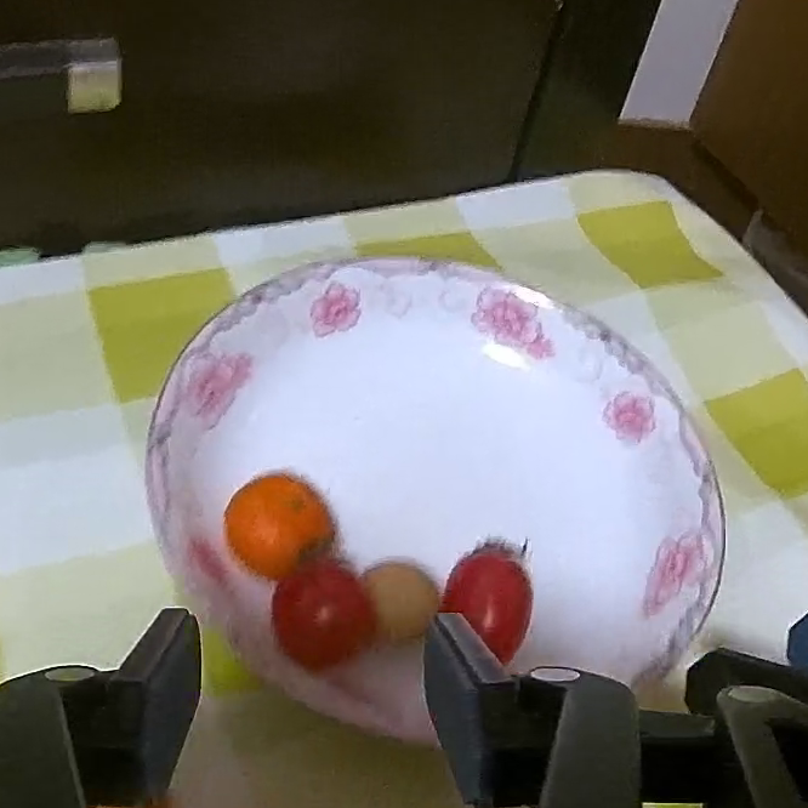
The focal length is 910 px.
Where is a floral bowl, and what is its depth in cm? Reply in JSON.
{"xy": [451, 407], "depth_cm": 31.9}
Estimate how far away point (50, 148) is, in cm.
32.0
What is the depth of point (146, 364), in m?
0.322
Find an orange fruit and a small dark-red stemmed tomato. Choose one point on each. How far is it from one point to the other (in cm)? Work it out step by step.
Orange fruit: at (276, 516), depth ≈ 25.2 cm
Small dark-red stemmed tomato: at (485, 587), depth ≈ 24.9 cm
Gap across the image ≈ 6.2 cm
Depth gap = 25.2 − 24.9 = 0.3 cm
Straight-line distance = √(gap across the image² + depth gap²) = √(6.2² + 0.3²) = 6.2 cm
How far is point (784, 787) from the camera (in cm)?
7.1
